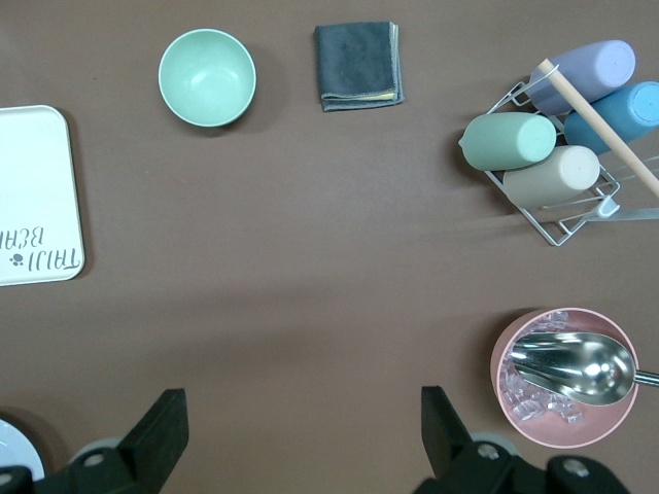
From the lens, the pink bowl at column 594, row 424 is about 567 mm away.
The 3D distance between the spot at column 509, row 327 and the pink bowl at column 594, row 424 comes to 181 mm.
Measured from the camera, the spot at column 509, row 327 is 581 mm away.
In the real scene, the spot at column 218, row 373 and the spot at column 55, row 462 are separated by 303 mm, point to point.
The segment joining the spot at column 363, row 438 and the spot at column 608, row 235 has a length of 500 mm.
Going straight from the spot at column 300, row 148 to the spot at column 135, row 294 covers 341 mm.
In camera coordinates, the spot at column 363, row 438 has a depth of 632 mm.
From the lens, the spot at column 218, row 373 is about 625 mm away.
